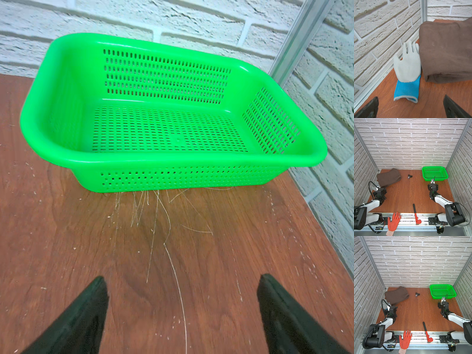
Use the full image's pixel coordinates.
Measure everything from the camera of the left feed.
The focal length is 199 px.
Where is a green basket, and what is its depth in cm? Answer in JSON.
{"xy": [171, 163], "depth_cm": 20.6}
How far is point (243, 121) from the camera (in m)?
0.435
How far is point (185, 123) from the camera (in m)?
0.390
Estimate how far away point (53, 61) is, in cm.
25.8
